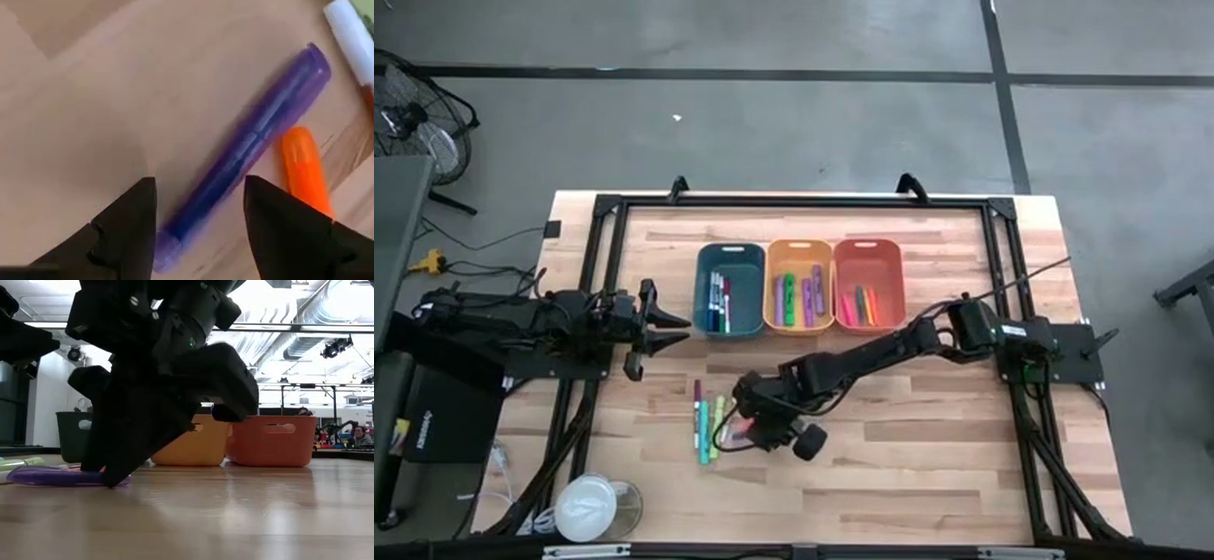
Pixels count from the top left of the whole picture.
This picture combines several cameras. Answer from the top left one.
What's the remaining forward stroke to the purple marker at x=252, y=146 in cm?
approximately 0.9 centimetres

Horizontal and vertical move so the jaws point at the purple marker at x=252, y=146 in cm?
1.7 centimetres to the right and 1.1 centimetres up

